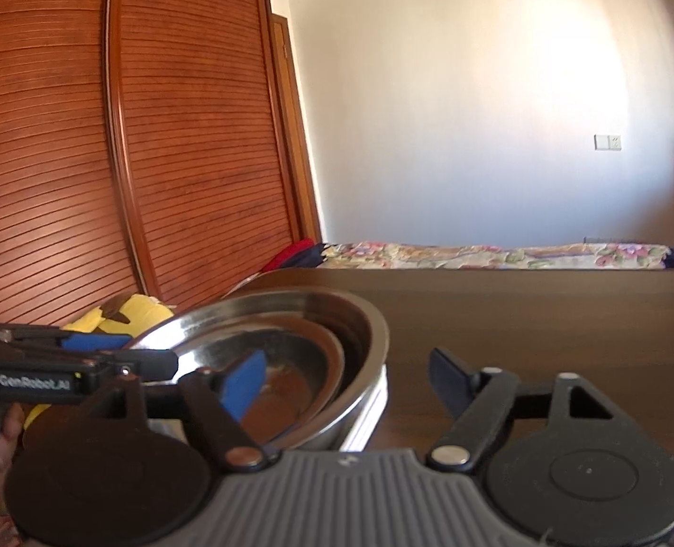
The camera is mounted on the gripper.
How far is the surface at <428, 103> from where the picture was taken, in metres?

1.82

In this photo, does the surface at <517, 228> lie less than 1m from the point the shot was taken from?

No.

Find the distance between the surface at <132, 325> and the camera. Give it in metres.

0.69

